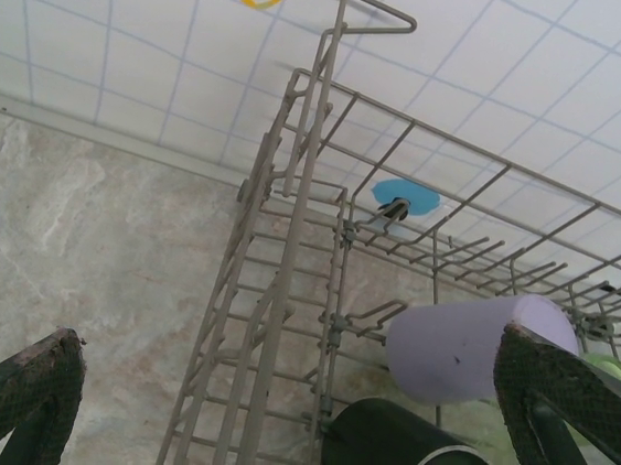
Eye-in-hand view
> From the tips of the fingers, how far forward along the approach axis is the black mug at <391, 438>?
About 4 inches
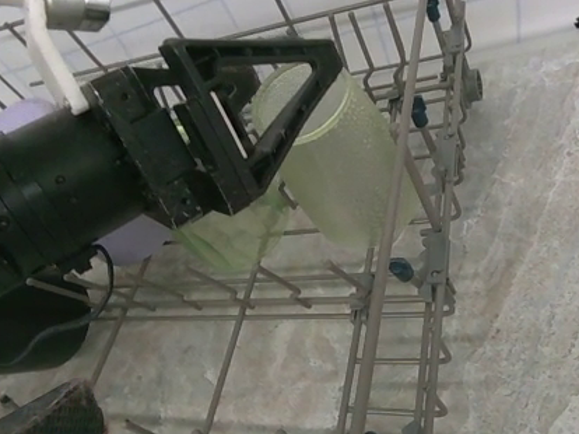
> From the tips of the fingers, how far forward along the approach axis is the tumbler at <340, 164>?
About 8 inches
